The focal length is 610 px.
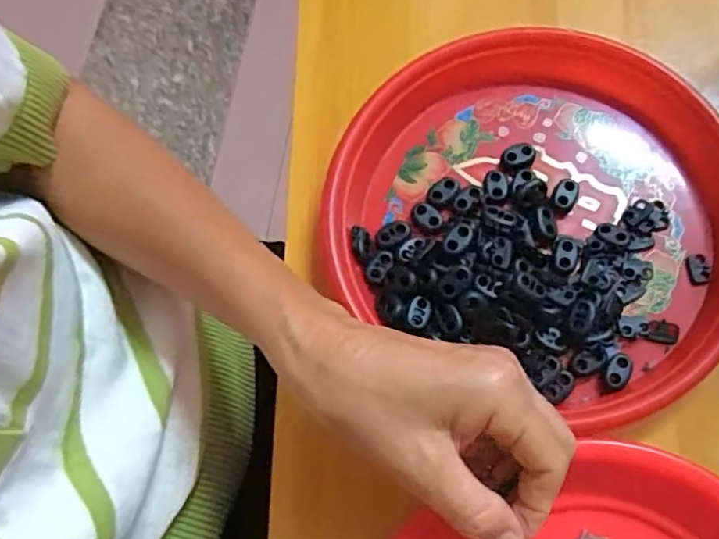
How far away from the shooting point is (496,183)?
36.1 centimetres

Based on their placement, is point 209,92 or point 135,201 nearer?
point 135,201

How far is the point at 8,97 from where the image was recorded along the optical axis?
29.4cm

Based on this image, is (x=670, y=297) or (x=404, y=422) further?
(x=670, y=297)

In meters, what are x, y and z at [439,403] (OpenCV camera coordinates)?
(0.032, 0.053, 0.236)

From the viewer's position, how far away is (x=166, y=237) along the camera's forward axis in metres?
0.311

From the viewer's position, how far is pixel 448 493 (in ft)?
0.764

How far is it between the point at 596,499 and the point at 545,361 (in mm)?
77

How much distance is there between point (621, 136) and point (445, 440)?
0.792 feet

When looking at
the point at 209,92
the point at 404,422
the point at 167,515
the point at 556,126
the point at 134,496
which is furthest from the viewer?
the point at 209,92

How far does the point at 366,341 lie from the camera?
257 mm

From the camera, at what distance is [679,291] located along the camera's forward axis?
329 mm

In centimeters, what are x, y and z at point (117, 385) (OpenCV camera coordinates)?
(-11.8, 5.9, 33.2)

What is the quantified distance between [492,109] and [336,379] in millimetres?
223

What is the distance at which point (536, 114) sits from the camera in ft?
1.256

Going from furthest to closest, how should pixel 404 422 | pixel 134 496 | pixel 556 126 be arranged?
1. pixel 556 126
2. pixel 134 496
3. pixel 404 422

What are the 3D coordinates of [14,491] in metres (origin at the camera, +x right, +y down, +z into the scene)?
(-0.135, 0.090, 0.269)

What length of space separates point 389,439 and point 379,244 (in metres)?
0.145

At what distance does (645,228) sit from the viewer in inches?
13.42

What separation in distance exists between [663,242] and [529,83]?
5.29 inches

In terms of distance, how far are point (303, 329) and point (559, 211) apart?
17.8 centimetres

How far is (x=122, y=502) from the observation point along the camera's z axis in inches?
11.69

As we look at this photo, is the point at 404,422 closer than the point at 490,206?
Yes
